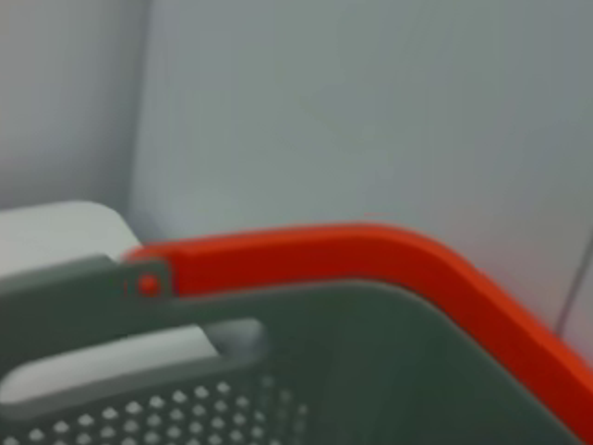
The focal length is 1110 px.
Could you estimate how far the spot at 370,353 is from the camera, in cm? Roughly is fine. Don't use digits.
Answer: fifty centimetres
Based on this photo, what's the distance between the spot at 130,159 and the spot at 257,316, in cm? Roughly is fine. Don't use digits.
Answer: thirty-seven centimetres
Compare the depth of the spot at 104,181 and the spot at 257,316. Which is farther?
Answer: the spot at 104,181
